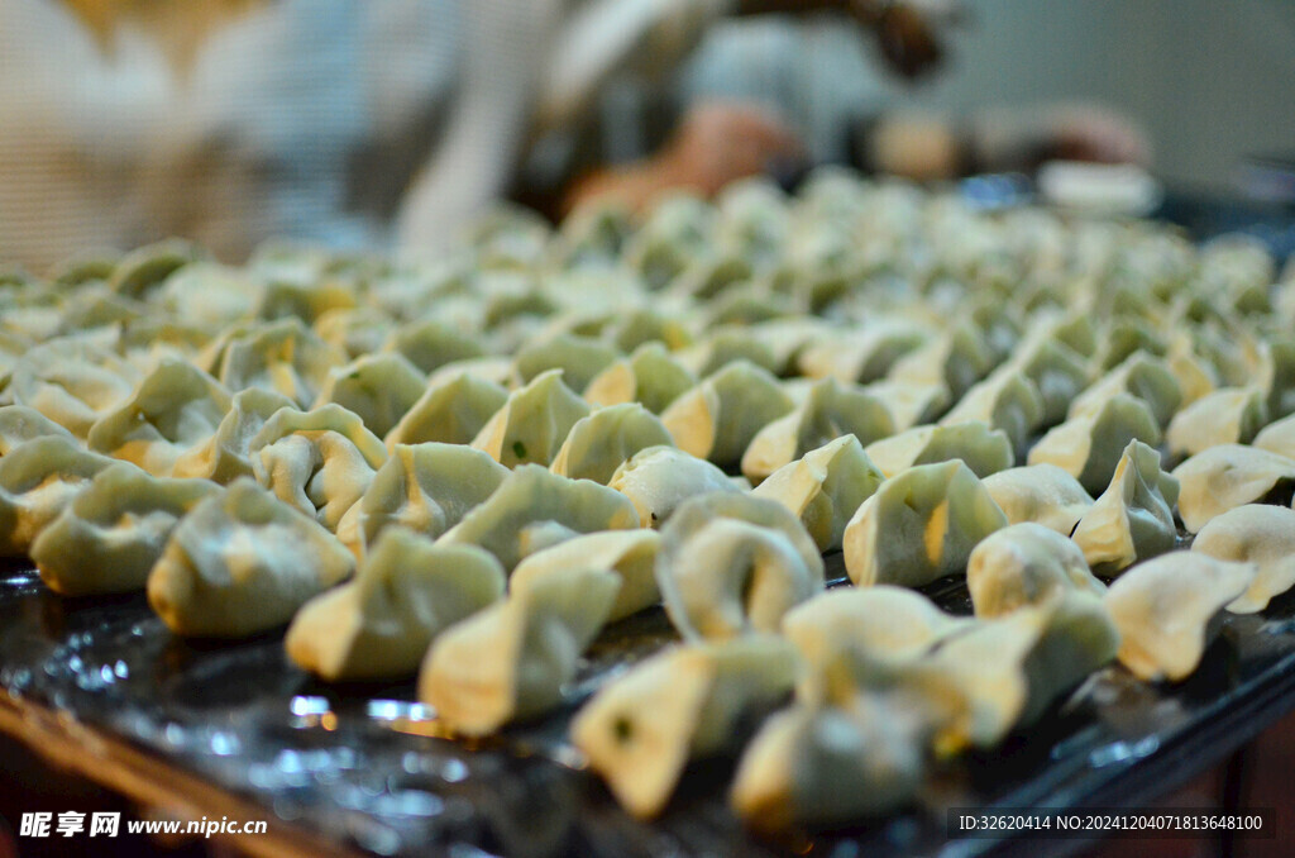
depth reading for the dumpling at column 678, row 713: 41.0 centimeters
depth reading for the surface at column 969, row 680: 42.7 centimeters
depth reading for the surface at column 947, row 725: 42.4 centimeters
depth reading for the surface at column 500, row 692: 43.4 centimeters
